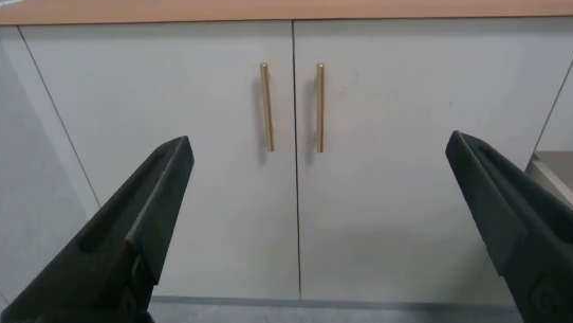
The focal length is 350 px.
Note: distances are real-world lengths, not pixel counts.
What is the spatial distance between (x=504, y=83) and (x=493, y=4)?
11.9 cm

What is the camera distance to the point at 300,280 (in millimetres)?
787

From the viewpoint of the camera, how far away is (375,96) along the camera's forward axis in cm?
51.3

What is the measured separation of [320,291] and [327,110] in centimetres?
47.6

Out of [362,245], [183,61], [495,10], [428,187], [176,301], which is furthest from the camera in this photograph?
[176,301]

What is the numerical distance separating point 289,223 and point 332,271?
17.5cm

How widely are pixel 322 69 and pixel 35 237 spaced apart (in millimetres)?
545

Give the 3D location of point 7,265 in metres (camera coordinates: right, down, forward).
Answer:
(-0.430, 0.160, 0.536)

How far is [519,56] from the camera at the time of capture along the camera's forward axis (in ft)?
1.52

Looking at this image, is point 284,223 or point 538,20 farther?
point 284,223

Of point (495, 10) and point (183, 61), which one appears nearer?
point (495, 10)

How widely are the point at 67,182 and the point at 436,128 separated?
658mm

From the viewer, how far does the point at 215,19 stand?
0.46 metres

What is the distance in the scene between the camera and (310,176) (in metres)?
0.61

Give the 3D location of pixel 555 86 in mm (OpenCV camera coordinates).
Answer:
(394, -110, 484)

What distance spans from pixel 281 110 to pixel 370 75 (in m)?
0.14

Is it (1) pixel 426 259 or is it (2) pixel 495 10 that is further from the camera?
(1) pixel 426 259

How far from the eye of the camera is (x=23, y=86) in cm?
54.4

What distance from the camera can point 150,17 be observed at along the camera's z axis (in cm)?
46.1

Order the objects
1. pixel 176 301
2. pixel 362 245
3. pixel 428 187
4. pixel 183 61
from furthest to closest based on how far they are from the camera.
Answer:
pixel 176 301 → pixel 362 245 → pixel 428 187 → pixel 183 61

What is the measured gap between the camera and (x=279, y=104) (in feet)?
1.74

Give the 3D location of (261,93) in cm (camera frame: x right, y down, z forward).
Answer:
(-3.5, -9.6, 49.1)

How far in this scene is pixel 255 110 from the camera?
1.772 ft
